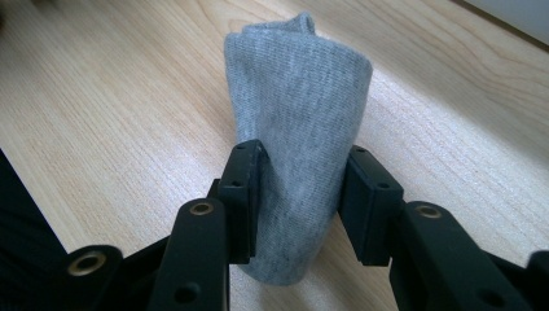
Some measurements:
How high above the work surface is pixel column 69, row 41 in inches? Its height is 0.0 inches.
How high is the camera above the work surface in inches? It's 4.8 inches up.
